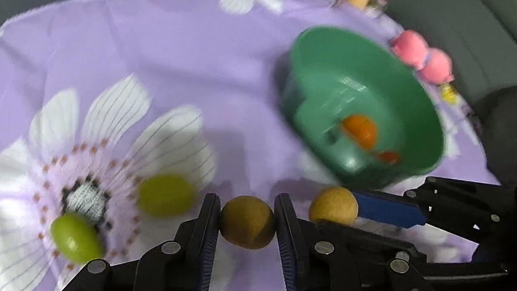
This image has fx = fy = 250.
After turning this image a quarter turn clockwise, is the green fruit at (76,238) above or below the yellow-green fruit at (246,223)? Above.
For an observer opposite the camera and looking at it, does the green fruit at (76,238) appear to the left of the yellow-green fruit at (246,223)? No.
